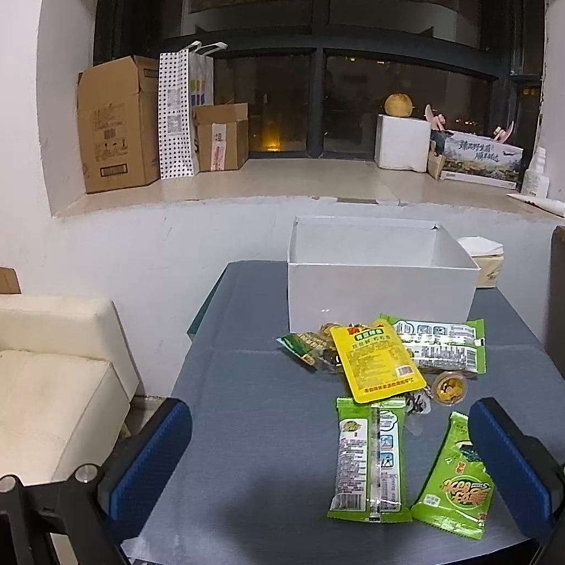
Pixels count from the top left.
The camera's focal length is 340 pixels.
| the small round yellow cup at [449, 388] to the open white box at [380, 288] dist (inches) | 6.7 |
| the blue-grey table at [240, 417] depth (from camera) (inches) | 14.8 |
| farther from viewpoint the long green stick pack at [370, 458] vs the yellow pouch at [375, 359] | yellow pouch |
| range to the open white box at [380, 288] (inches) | 18.8 |
